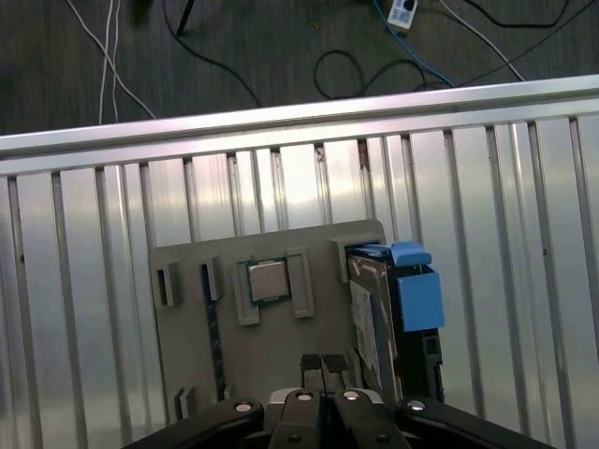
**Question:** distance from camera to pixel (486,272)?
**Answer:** Approx. 13.4in

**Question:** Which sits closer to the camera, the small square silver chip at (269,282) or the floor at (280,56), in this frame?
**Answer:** The small square silver chip

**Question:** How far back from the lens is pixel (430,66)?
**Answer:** Approx. 47.2in

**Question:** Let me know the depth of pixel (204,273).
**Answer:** Approx. 12.0in

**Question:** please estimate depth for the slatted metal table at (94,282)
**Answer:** Approx. 13.1in

